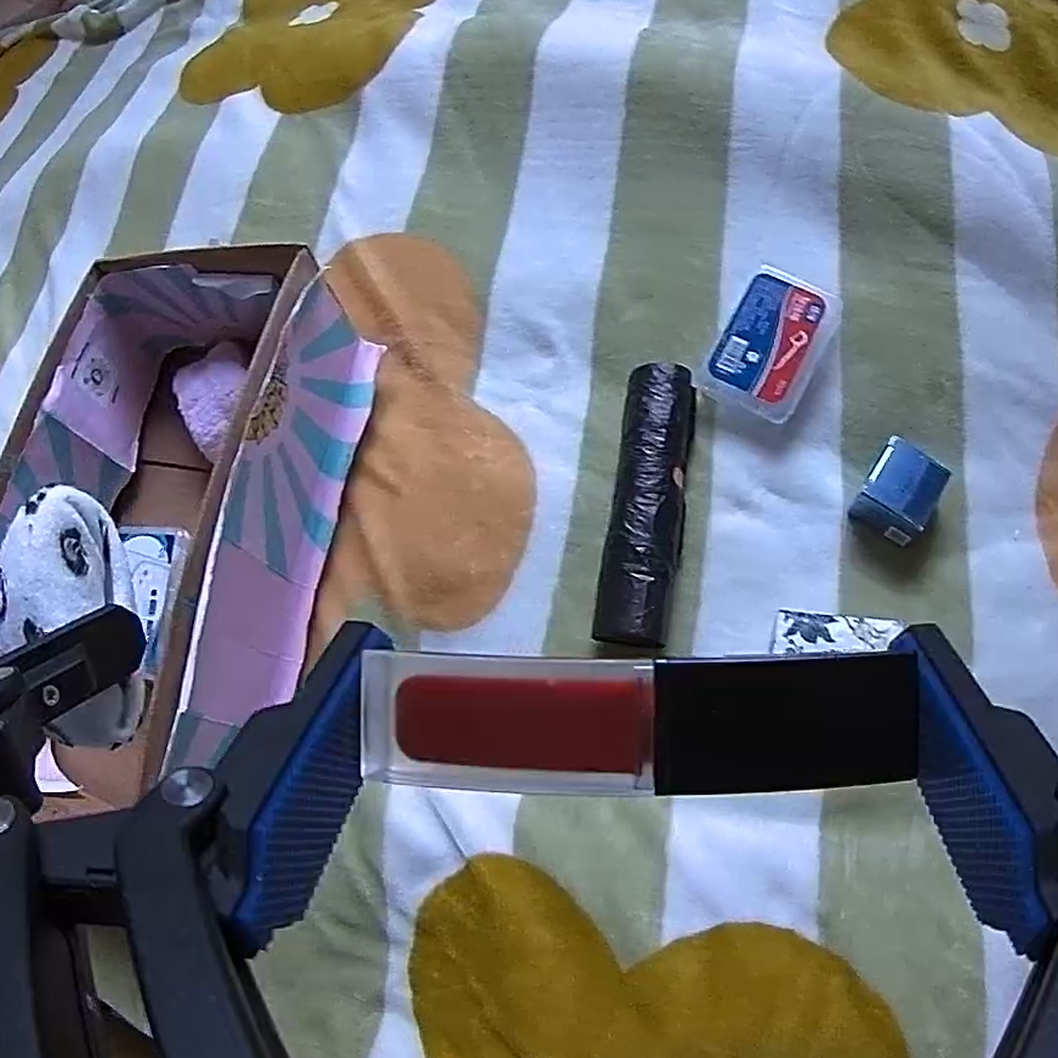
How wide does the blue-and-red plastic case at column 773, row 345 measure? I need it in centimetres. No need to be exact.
approx. 5 cm

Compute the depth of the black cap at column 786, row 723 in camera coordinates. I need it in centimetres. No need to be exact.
approx. 9 cm

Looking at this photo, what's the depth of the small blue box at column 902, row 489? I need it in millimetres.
approx. 350 mm

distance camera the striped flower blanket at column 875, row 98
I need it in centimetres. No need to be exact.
approx. 42 cm

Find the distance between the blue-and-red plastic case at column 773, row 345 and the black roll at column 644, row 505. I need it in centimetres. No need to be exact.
approx. 11 cm

